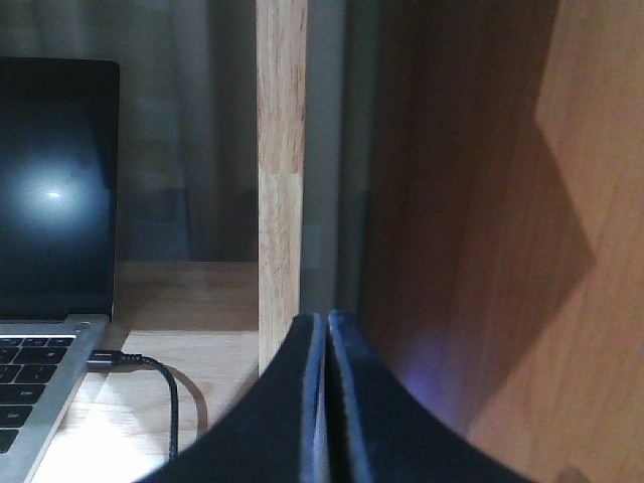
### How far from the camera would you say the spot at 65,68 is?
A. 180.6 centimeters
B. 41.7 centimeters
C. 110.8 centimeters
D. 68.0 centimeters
B

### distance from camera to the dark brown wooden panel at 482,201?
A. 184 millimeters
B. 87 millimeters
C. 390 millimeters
C

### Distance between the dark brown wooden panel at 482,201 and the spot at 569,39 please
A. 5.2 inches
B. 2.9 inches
A

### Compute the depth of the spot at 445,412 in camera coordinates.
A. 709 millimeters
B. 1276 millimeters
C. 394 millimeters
C

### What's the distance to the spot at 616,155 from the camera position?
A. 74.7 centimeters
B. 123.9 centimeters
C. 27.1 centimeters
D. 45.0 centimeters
C

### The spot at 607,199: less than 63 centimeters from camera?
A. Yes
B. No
A

